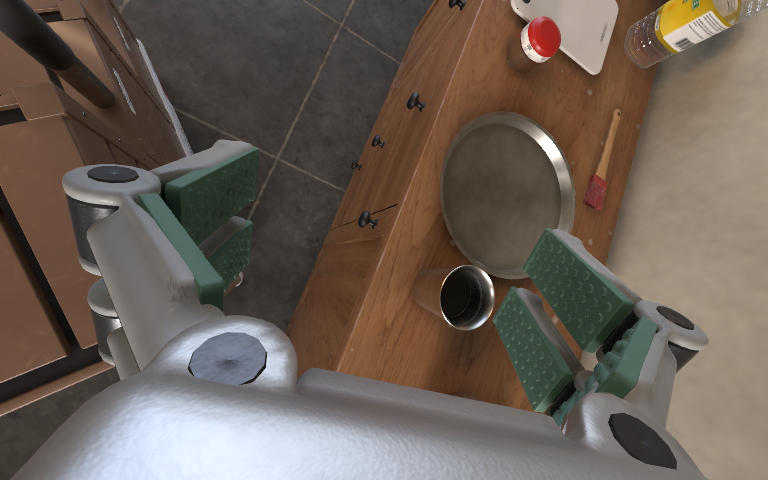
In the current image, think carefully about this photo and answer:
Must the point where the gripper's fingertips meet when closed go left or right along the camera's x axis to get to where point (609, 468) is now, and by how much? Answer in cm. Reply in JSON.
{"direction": "right", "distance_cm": 2.3}

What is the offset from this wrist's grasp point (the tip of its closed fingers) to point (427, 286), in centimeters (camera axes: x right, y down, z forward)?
(5.2, 5.7, 26.6)

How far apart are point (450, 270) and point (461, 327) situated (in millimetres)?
67

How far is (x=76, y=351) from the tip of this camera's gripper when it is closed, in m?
0.337

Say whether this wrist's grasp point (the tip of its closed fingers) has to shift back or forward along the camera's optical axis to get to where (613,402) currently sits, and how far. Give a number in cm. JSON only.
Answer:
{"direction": "back", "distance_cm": 8.1}

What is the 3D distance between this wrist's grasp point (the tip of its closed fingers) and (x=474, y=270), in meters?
0.270

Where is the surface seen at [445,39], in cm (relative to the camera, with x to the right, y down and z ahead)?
(13.7, -44.8, 69.6)

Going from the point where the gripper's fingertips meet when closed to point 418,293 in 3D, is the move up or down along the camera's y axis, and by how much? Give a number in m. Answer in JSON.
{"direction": "down", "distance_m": 0.070}

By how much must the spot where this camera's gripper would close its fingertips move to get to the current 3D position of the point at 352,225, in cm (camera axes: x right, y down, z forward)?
(-8.2, -3.8, 65.1)

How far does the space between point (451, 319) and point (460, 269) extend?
0.209ft

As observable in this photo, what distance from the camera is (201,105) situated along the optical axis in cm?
108.1

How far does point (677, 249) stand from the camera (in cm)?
49.3

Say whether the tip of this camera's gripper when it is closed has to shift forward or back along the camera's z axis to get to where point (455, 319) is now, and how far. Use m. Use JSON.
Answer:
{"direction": "forward", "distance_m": 0.263}

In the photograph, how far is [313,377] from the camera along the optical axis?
0.042 m

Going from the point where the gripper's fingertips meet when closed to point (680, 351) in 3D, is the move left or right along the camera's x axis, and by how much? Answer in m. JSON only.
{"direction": "right", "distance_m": 0.070}

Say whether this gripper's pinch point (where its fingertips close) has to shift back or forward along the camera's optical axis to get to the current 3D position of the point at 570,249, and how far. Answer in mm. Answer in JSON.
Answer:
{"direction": "back", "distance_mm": 20}

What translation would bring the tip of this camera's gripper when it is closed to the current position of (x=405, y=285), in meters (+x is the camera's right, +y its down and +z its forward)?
(0.028, 0.063, 0.317)

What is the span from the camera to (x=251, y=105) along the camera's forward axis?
3.725ft

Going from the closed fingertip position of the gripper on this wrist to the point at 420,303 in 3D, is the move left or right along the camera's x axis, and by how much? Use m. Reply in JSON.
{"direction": "right", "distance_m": 0.047}

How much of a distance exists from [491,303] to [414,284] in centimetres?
10.7
